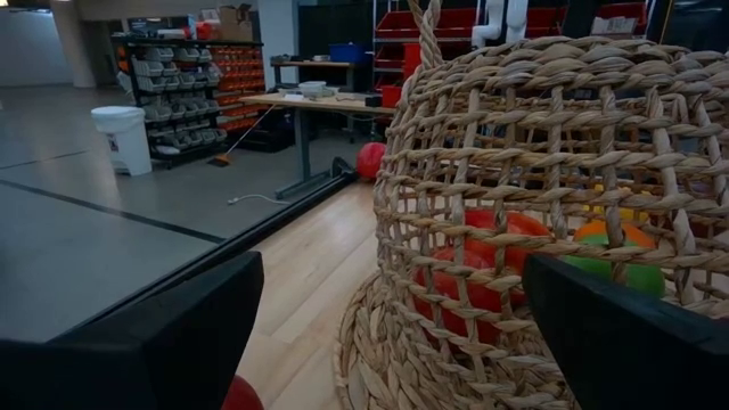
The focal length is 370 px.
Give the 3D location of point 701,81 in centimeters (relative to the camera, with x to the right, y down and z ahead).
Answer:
(12.9, -4.9, 14.1)

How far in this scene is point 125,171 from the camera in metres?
3.041

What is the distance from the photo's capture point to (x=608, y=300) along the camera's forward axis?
0.076 m

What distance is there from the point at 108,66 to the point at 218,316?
645.0cm

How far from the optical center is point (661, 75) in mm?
141

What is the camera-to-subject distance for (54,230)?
2.172 metres

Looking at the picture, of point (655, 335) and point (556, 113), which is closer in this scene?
point (655, 335)

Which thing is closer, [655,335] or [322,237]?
[655,335]

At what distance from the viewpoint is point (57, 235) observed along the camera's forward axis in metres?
2.129

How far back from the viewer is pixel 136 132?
2.932 m

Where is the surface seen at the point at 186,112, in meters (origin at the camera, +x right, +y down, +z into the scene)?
(-1.657, -0.874, 3.350)

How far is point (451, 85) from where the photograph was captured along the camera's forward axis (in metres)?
0.182

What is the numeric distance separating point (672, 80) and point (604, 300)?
0.377ft

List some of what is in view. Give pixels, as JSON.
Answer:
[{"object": "basket wall", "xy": [535, 195]}]

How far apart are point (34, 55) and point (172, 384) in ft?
22.017

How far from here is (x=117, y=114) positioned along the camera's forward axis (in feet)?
9.228

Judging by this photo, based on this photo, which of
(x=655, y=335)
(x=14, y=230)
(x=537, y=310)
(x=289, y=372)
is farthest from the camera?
(x=14, y=230)

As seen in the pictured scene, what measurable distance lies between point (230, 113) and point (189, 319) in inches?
160.01
